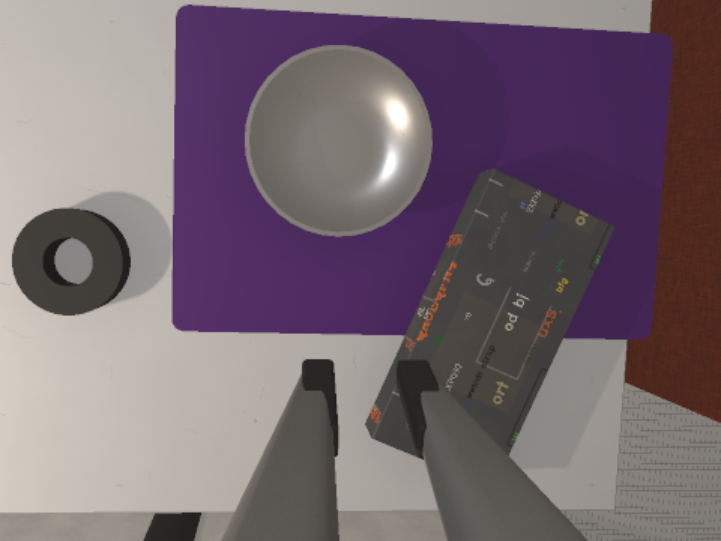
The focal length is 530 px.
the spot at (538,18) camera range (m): 0.39
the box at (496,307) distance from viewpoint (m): 0.36
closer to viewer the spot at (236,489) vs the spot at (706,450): spot at (236,489)
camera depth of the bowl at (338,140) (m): 0.36
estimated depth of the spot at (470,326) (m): 0.36
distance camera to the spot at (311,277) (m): 0.37
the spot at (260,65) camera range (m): 0.36
